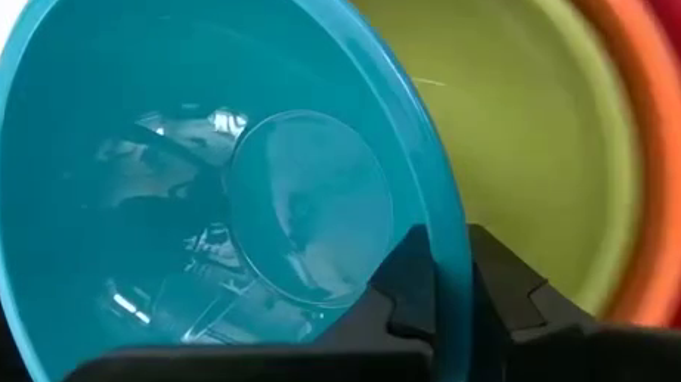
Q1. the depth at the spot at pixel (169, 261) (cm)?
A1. 16.7 cm

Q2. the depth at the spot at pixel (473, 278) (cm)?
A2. 7.7 cm

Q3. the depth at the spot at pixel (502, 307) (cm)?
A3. 6.5 cm

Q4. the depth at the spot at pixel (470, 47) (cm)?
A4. 19.9 cm

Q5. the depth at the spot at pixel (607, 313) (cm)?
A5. 16.1 cm

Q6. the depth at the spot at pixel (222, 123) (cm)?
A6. 15.6 cm

